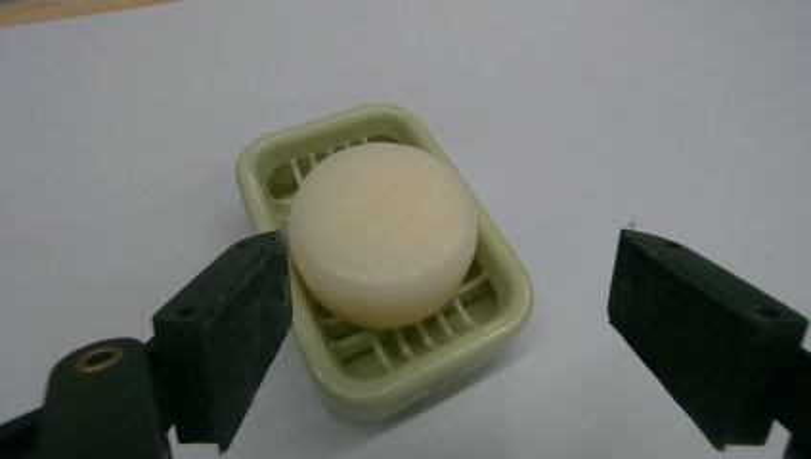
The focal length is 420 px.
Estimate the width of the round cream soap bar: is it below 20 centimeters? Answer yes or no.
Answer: Yes
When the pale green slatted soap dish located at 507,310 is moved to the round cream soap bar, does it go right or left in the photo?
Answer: Left
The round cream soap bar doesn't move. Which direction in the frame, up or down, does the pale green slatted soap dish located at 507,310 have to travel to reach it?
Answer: Up
